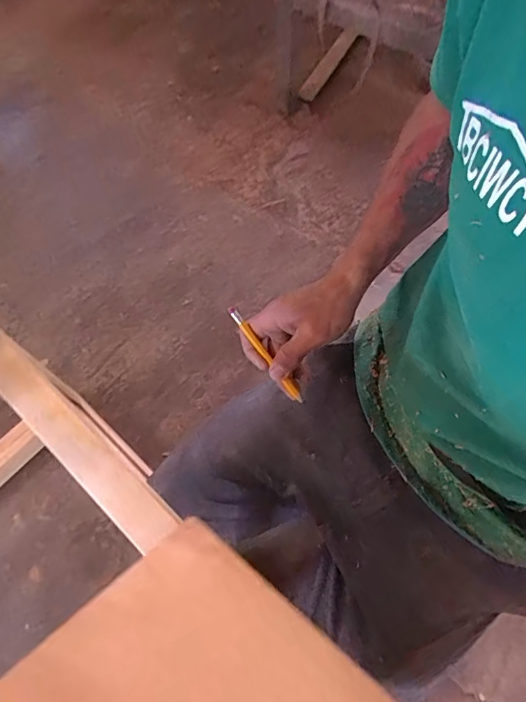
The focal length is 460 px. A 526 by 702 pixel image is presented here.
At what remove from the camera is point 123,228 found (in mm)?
997

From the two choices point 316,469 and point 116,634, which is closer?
point 116,634

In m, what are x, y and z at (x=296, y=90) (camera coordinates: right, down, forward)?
(0.080, -0.617, 1.093)

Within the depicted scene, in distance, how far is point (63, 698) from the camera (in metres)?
0.28

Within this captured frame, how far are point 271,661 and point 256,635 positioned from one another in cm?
2.5

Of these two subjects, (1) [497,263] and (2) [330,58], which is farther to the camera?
(2) [330,58]

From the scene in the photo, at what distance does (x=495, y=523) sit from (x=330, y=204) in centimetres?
73.6

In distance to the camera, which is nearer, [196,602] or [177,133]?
[196,602]

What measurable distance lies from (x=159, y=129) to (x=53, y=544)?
0.93m

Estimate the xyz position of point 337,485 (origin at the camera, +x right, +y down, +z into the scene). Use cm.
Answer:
(8.5, 15.4, 52.7)

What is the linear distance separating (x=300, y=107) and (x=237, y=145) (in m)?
0.17

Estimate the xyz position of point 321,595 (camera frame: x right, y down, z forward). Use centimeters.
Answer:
(6.6, 27.5, 51.8)

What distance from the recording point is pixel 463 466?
0.42 meters

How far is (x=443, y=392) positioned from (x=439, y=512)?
0.478 ft

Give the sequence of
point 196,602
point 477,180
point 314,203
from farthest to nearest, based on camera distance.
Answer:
point 314,203 → point 196,602 → point 477,180

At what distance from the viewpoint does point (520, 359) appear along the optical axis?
33.7 centimetres

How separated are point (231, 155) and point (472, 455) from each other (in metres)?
0.89

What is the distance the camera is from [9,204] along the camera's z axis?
1065 mm

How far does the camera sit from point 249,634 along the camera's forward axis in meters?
0.40

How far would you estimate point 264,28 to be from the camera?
4.184ft

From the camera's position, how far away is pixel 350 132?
1.08 m

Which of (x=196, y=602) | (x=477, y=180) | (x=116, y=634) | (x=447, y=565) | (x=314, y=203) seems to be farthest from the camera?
(x=314, y=203)

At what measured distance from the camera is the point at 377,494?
51.6cm
